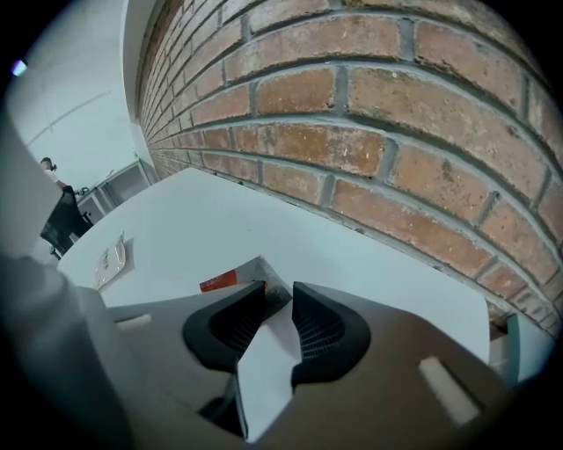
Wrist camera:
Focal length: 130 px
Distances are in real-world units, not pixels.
Operator: How far would I have to move to get from the spot at column 274, row 226 to the spot at column 296, row 117 in a straight line?
Robot: 0.137 metres
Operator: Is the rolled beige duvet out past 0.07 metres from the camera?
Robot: no rolled beige duvet in view
